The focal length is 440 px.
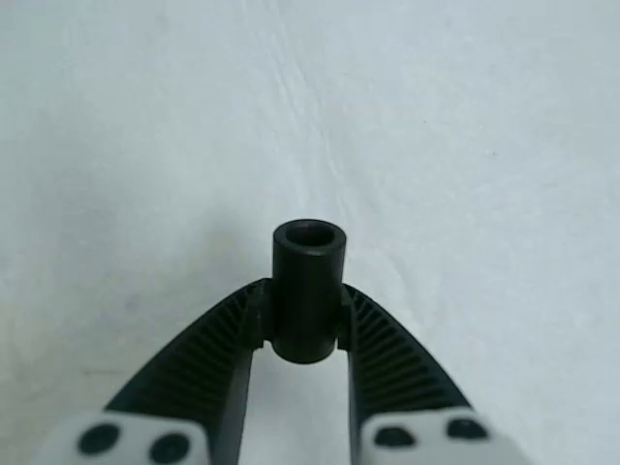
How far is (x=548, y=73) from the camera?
0.174 meters

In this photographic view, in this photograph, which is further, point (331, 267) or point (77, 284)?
point (77, 284)

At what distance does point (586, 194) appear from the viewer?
16.8 centimetres

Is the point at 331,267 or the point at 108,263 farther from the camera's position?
the point at 108,263

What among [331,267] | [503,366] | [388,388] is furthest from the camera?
[503,366]

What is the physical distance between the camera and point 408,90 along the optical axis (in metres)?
0.179

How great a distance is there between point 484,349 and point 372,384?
0.306 ft

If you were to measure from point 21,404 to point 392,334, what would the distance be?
6.51 inches

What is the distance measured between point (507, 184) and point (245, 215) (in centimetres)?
10.5

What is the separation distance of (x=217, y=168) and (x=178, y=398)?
0.382 feet

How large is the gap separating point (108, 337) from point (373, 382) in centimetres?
13.3

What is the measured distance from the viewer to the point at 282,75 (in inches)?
7.27

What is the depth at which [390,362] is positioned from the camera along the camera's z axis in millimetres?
97

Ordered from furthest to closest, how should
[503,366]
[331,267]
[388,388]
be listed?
1. [503,366]
2. [331,267]
3. [388,388]

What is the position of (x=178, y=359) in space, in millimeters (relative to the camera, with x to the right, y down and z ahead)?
(-31, 28, 96)

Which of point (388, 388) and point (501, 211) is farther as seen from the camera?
point (501, 211)

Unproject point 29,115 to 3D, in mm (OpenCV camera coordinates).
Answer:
(-128, -52, 193)

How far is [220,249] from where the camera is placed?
179 millimetres

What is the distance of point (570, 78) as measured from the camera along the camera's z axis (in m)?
0.173

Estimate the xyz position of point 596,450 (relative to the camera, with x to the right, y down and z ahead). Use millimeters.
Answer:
(101, 80, 159)

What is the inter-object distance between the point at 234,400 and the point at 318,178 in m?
0.106

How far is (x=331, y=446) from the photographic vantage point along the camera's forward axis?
0.167 m

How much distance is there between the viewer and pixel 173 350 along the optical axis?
9.9 centimetres
